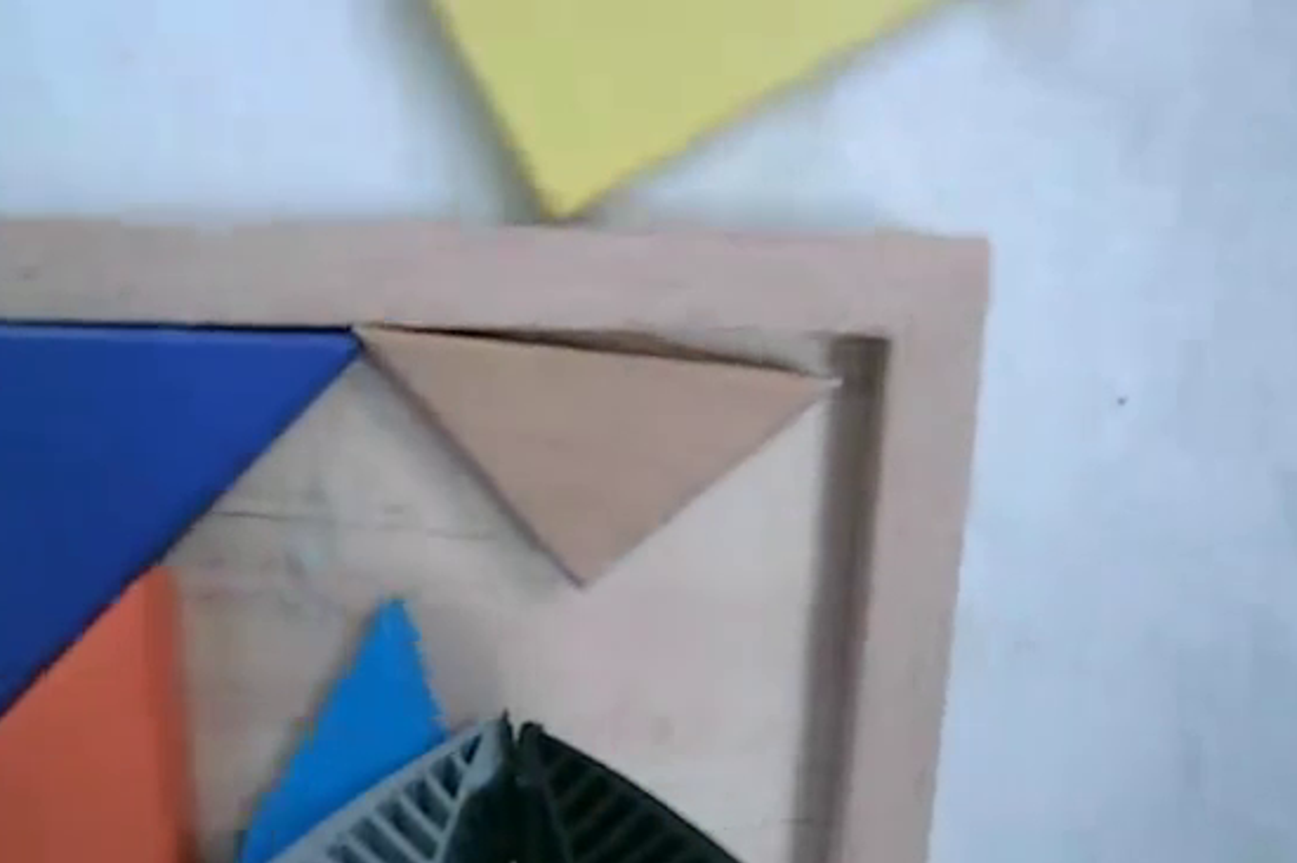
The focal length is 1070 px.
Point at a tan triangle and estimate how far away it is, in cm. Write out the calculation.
Location: (586, 437)
Endpoints: (574, 578), (596, 350)
Apparent size = √((596 − 574)² + (578 − 350)²) = 229 px
Physical size ≈ 2.3 cm
Depth = focal length × physical size ÷ apparent size = 1070 × 2.3 ÷ 229 = 10.7 cm
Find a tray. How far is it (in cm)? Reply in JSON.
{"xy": [927, 590], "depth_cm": 11.2}
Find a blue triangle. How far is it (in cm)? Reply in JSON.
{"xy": [55, 472], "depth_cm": 10.7}
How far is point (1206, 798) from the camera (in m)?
0.125
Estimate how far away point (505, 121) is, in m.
0.101
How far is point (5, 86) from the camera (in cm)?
10.4
